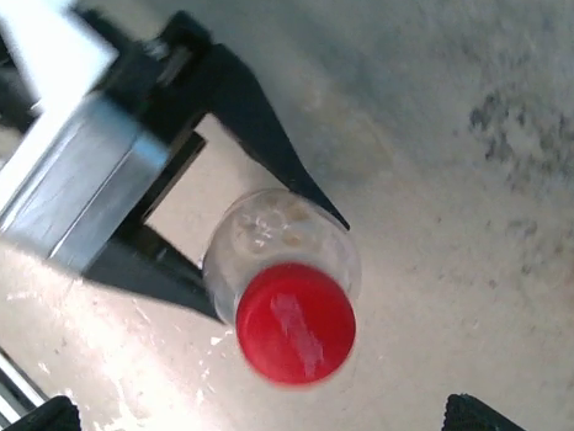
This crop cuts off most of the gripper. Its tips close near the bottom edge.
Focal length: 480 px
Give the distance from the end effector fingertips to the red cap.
3.7 cm away.
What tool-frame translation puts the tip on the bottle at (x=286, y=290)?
0.6 cm right, 0.7 cm up and 3.9 cm forward in the hand's frame.
